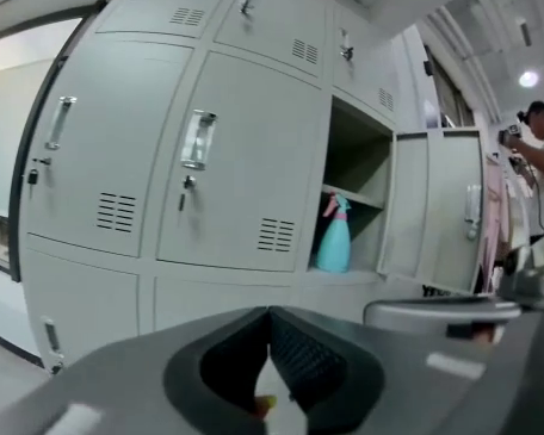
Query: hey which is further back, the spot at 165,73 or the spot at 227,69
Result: the spot at 227,69
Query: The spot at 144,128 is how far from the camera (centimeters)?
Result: 24.2 cm
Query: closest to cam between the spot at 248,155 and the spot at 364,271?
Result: the spot at 248,155
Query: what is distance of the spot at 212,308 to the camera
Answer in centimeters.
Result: 30.0 cm
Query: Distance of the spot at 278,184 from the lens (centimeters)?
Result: 33.4 cm
